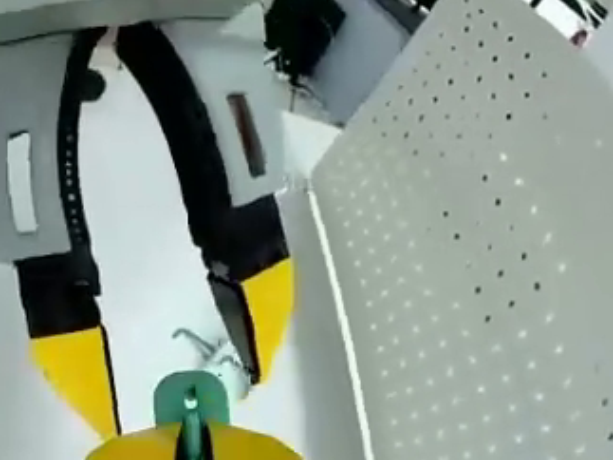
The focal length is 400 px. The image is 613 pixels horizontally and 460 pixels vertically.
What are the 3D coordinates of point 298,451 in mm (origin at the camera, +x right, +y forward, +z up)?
(4, 342, -208)

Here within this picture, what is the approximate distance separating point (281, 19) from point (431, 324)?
250.4cm

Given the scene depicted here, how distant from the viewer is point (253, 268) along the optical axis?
124 mm

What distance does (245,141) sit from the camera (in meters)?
0.12

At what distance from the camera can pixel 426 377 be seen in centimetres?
34.6

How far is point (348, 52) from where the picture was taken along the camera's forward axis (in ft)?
7.35

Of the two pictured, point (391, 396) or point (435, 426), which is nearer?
point (435, 426)

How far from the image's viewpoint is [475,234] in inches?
13.00

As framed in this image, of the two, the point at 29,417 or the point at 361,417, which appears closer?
the point at 29,417

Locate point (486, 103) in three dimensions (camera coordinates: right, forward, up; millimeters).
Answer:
(170, 328, 111)

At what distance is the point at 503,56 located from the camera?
0.31 meters

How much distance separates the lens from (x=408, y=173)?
1.344 feet

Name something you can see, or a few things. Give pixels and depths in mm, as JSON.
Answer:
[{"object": "green hook assembly", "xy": [190, 402], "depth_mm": 122}]

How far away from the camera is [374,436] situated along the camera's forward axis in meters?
0.38

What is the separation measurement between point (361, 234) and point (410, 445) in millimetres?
235

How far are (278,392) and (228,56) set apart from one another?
33.0 centimetres

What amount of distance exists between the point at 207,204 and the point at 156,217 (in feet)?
1.03

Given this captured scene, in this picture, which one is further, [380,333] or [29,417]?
[380,333]
